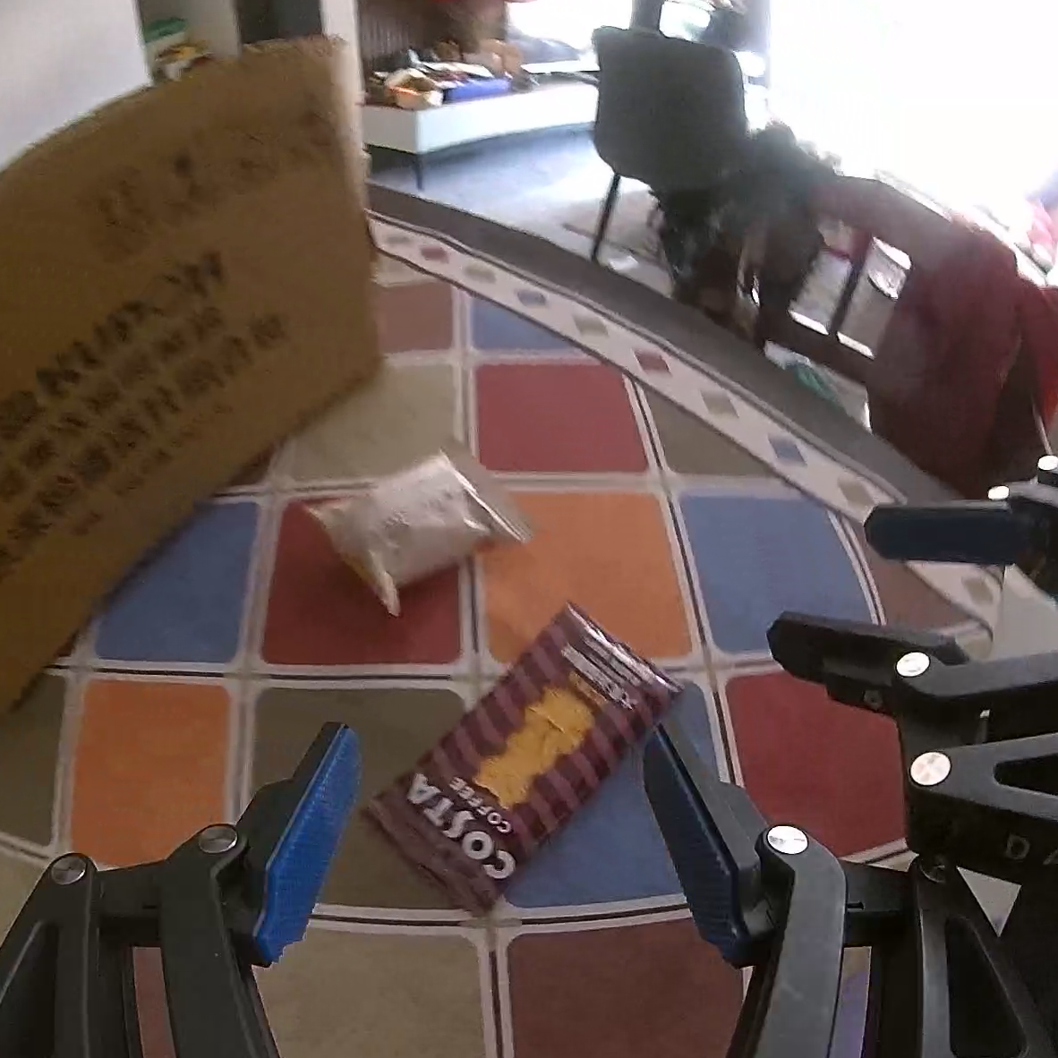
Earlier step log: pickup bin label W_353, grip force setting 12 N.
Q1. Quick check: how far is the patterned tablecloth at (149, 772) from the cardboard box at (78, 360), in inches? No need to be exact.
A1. 5 inches

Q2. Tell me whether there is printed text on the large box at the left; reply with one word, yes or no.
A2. Yes

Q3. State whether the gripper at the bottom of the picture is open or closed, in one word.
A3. Open

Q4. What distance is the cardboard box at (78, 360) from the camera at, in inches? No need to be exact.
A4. 4 inches

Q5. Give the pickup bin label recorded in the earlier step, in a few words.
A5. W_353

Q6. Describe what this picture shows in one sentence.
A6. A black gripper with blue pads reaches over a colourful checkered surface holding a purple Costa Coffee packet, a small pale packet and a large cardboard box, with chairs and a low white cabinet in the background.

